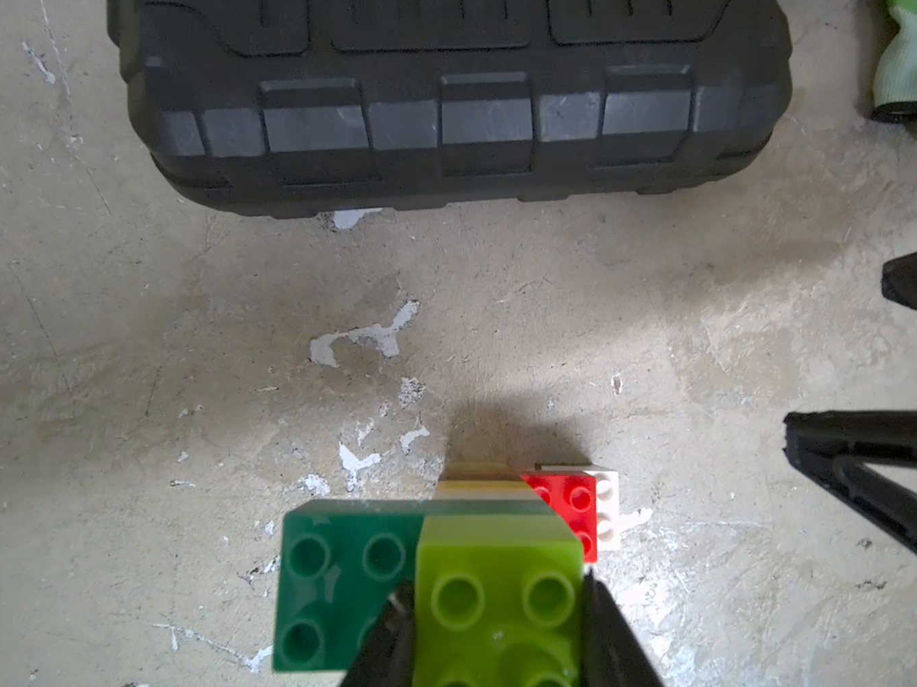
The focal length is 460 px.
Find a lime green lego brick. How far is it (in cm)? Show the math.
Pixel: (497, 607)
Endpoints: (416, 619), (580, 623)
Span in pixels = sqrt((580 - 416)**2 + (623 - 619)**2) = 164 px
True span ~ 3.0 cm
Depth = focal length * true span / span in pixels = 460 * 3.0 / 164 = 8.4 cm
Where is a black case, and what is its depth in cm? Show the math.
Pixel: (333, 77)
Endpoints: (126, 82), (790, 82)
Span in pixels = 790 - 126 = 664 px
True span ~ 26.1 cm
Depth = focal length * true span / span in pixels = 460 * 26.1 / 664 = 18.1 cm
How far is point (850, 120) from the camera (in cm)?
28.0
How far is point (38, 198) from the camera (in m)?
0.232
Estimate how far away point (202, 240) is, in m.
0.237
